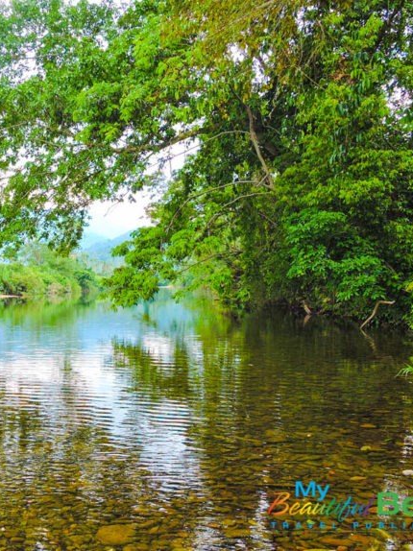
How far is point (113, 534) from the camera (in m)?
3.28
